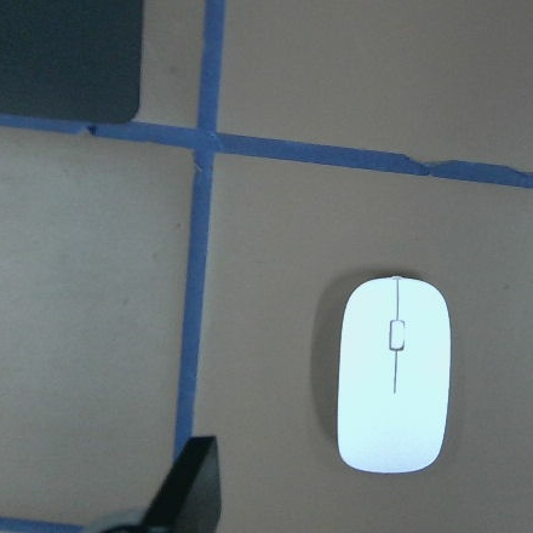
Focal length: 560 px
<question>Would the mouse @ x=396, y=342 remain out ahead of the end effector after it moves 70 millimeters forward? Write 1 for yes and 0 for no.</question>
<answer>1</answer>
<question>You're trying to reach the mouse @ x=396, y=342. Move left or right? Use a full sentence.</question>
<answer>To reach the mouse @ x=396, y=342, the hand has to go right.</answer>
